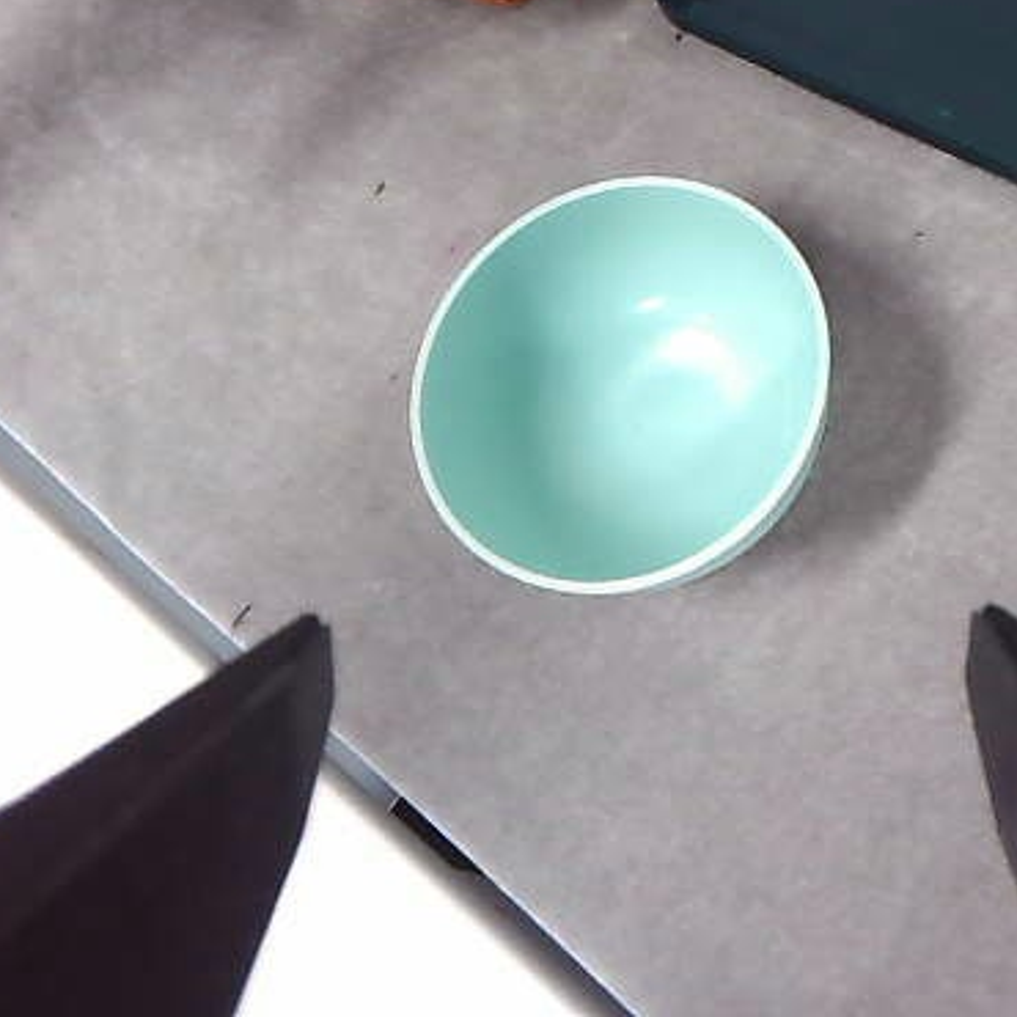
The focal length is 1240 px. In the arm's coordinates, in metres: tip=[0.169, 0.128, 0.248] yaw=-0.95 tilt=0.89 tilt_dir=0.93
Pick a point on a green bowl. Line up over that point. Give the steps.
Green bowl: at (622, 364)
Spot straight below the gripper: (956, 848)
Gap right in the picture ≈ -0.089 m
Gap up in the picture ≈ 0.145 m
Picture right, in the arm's axes = (cos(yaw), sin(yaw)) = (cos(-0.95), sin(-0.95)) = (0.582, -0.813)
Picture up, in the arm's axes = (-sin(yaw), cos(yaw)) = (0.813, 0.582)
Move = gap right · picture right + gap up · picture up = -0.089 · (0.582, -0.813) + 0.145 · (0.813, 0.582) = (0.066, 0.157) m
Target = tip + move = (0.169, 0.128) + (0.066, 0.157) = (0.235, 0.285) m
Length of the move = √(0.066² + 0.157²) = 0.170 m
Lined up before the move (within 0.02 m)? 0.170 ≥ 0.02, so no
